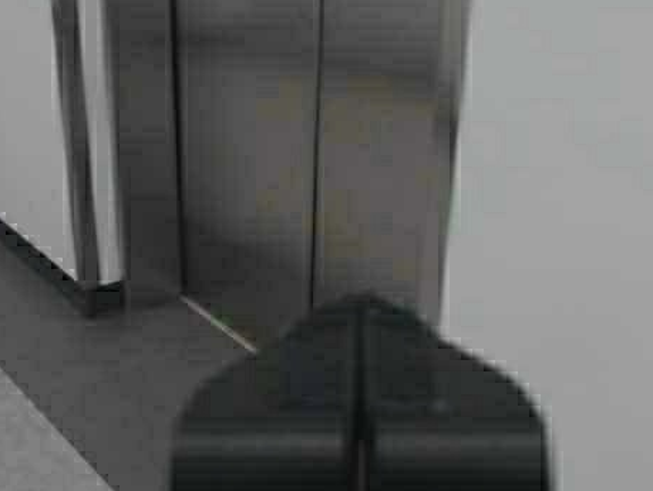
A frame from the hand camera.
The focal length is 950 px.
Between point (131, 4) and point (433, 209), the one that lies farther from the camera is point (131, 4).
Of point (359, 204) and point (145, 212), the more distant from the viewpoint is point (145, 212).
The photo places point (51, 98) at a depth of 7.0 ft.
